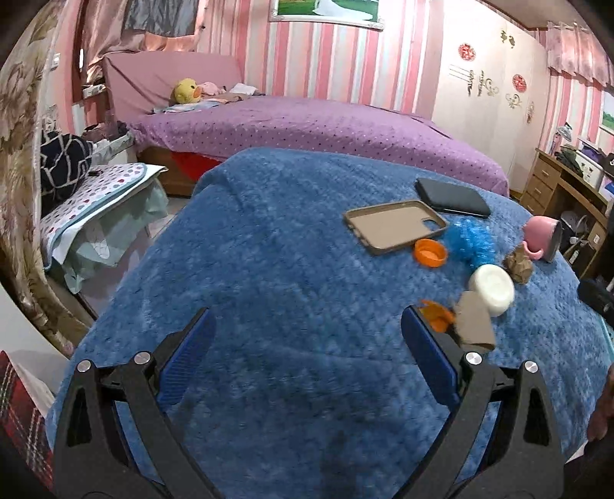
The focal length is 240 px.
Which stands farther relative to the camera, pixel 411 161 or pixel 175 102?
pixel 175 102

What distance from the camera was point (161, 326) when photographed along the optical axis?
149mm

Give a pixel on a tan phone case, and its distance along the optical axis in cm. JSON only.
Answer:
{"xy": [395, 226], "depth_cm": 28.7}

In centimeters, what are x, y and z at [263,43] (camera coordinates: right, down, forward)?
(-52.4, -240.2, 203.7)

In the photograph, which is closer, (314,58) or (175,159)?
(175,159)

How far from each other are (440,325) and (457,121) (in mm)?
2509

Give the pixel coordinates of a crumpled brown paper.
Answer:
(519,264)

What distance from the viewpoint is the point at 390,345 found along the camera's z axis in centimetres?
16.4

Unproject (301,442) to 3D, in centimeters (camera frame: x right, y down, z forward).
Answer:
(-0.3, 11.9, 10.5)

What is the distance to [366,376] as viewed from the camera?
139mm

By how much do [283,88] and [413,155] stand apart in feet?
7.425

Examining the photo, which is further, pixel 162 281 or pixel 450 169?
pixel 450 169

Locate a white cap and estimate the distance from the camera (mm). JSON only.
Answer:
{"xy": [492, 285], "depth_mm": 192}

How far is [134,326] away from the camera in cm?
14.3

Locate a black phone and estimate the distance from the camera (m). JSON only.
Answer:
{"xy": [453, 196], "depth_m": 0.352}

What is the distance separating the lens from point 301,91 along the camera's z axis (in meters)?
2.406

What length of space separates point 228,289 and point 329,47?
294.9cm

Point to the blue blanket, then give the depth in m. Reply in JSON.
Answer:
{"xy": [268, 268], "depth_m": 0.215}

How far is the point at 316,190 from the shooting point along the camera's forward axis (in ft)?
1.088

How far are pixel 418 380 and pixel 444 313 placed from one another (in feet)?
0.198

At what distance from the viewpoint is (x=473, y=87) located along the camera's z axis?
4.973 ft

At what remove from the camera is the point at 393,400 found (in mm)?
125

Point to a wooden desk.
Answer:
[556, 184]
